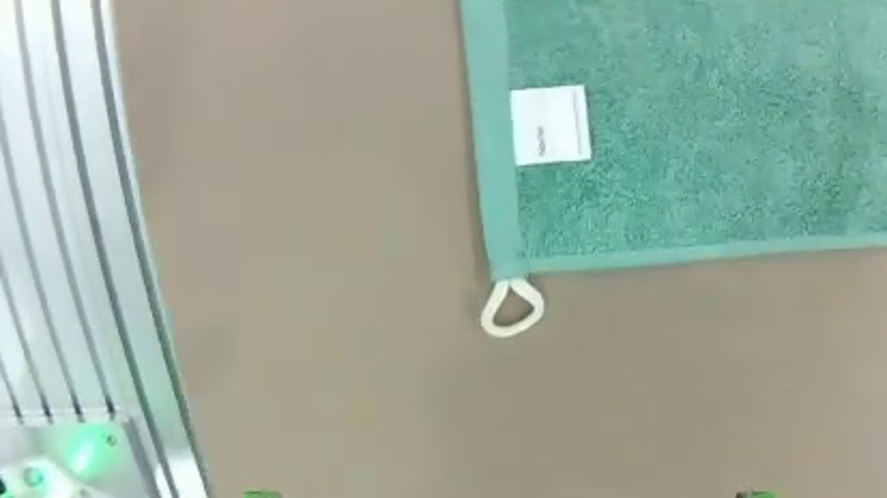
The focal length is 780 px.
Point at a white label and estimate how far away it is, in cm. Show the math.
Pixel: (548, 119)
Endpoints: (548, 89), (553, 162)
Size in pixels = √((553 - 548)² + (162 - 89)²) = 73 px
Physical size ≈ 3.1 cm
Depth = focal length × physical size / size in pixels = 780 × 3.1 / 73 = 33.1 cm
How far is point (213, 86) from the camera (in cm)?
31.2
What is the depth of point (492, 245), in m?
0.341
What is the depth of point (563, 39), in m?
0.307
